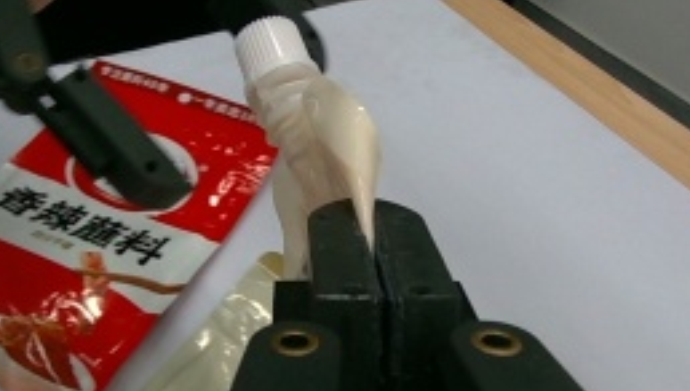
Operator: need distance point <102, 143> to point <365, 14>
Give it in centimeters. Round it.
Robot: 43 cm
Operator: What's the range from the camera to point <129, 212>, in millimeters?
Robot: 336 mm
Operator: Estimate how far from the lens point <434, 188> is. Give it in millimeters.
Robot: 380 mm
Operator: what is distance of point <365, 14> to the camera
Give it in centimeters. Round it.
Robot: 53 cm
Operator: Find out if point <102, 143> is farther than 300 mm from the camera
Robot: nope
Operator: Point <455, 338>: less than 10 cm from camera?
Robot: yep
